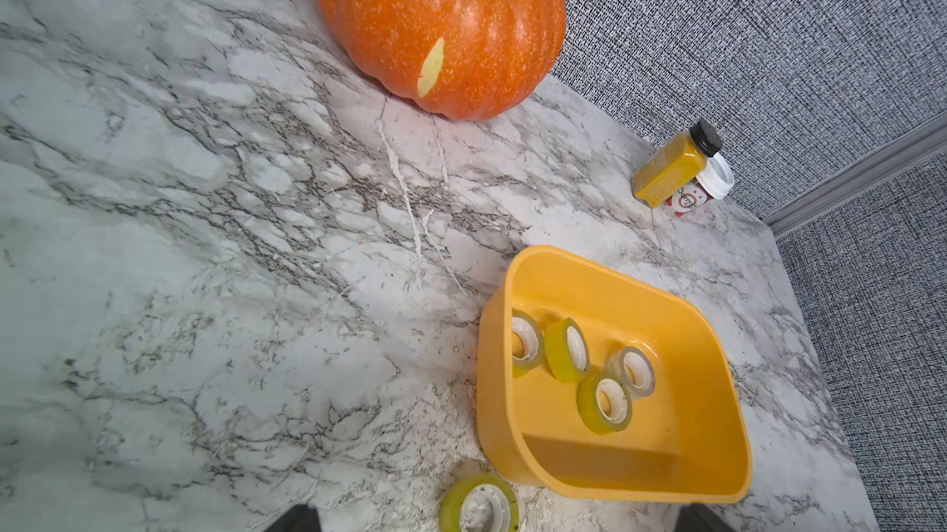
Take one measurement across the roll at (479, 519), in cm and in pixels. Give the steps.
Physical size ≈ 4.9 cm
Opposite edges: (439, 522), (519, 518)
Size in the image = √((519 - 439)² + (522 - 518)²) = 80 px
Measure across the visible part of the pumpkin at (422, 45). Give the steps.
Physical size ≈ 18.3 cm
Opposite edges: (341, 45), (561, 45)
Size in the image = 561 - 341 = 220 px
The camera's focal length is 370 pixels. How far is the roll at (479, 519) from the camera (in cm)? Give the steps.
Distance = focal length · physical size / size in the image = 370 · 4.9 / 80 = 22.7 cm
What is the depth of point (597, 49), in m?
0.51
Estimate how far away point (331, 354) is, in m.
0.23
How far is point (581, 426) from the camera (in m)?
0.30
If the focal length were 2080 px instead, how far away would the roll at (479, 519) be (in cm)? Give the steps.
Distance = focal length · physical size / size in the image = 2080 · 4.9 / 80 = 127.4 cm
